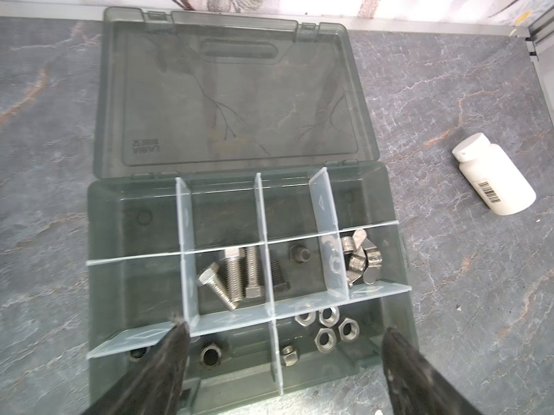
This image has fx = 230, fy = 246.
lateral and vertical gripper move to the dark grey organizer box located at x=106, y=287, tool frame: Left: 0.164 meters, down: 0.073 meters
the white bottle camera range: 0.302 meters
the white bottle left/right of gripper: Right
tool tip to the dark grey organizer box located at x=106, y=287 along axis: 0.097 meters
